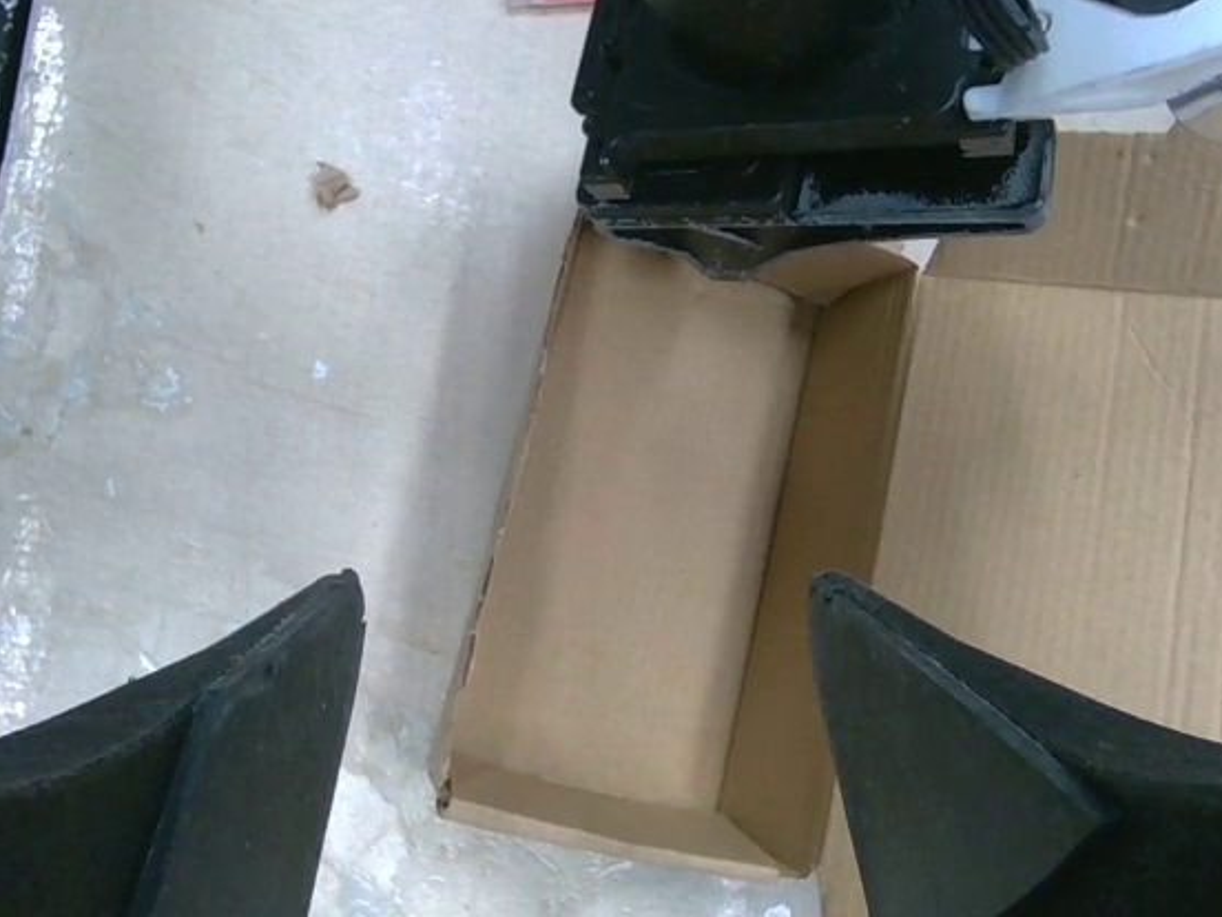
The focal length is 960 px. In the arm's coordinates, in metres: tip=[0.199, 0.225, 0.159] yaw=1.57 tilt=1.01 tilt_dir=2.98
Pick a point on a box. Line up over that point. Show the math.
Box: at (1152, 468)
Where the gripper would land: (467, 569)
Gap right in the picture ≈ 0.172 m
Gap up in the picture ≈ 0.026 m
Picture right, in the arm's axes = (cos(yaw), sin(yaw)) = (cos(1.57), sin(1.57)) = (0.001, 1.000)
Picture up, in the arm's axes = (-sin(yaw), cos(yaw)) = (-1.000, 0.001)
Move = gap right · picture right + gap up · picture up = 0.172 · (0.001, 1.000) + 0.026 · (-1.000, 0.001) = (-0.026, 0.172) m
Goal = tip + move = (0.199, 0.225) + (-0.026, 0.172) = (0.173, 0.397) m
Length of the move = √((-0.026)² + 0.172²) = 0.174 m
Lined up already (within 0.02 m)? 0.174 ≥ 0.02, so no
